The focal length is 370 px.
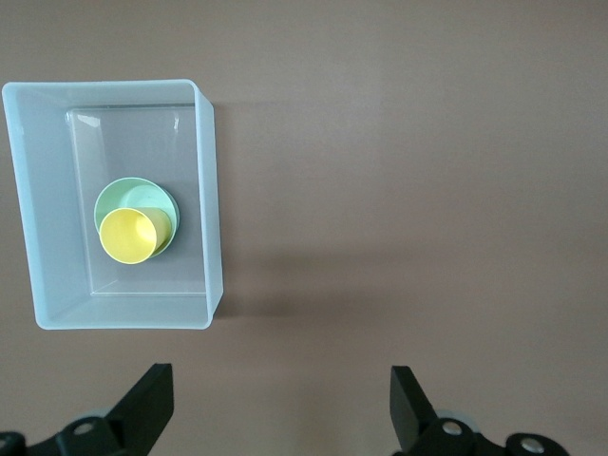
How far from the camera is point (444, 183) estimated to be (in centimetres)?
55.8

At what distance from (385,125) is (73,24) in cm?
47.7

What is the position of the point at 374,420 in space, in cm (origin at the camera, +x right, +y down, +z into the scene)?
(11.7, 32.6, 63.3)

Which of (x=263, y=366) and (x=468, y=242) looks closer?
(x=468, y=242)

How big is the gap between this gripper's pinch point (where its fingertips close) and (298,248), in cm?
41.9

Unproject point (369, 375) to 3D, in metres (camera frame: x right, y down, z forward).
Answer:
(0.105, 0.242, 0.618)

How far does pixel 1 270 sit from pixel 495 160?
80.4cm

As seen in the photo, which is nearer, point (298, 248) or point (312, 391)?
point (298, 248)

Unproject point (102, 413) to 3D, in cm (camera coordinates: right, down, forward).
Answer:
(-36.1, 32.1, 64.4)

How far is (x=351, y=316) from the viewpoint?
0.600 meters

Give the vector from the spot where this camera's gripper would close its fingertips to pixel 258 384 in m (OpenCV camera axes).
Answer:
(-0.072, 0.197, 0.462)

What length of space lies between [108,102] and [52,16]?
0.488ft

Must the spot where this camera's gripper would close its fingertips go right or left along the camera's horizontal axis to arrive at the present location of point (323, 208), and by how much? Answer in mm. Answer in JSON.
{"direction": "right", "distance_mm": 36}

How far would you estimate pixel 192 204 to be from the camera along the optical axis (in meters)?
0.574

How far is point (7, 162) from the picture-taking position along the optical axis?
56.7 centimetres

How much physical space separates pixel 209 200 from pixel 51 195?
228 millimetres

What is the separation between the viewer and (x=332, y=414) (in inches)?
24.93

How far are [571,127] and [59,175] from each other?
29.78 inches

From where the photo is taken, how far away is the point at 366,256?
581mm

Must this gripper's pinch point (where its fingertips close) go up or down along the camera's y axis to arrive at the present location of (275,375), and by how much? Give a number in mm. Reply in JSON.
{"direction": "down", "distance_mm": 181}

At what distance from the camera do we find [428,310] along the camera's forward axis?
59.5 centimetres

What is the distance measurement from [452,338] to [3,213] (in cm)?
75.2

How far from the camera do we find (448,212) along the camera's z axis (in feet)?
1.857

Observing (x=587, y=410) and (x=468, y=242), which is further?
(x=587, y=410)

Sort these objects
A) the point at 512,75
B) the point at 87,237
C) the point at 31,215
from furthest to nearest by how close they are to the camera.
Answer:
the point at 87,237 > the point at 512,75 > the point at 31,215

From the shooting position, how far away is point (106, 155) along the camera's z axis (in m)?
0.562

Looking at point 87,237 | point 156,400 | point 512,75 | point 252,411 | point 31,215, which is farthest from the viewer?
point 252,411
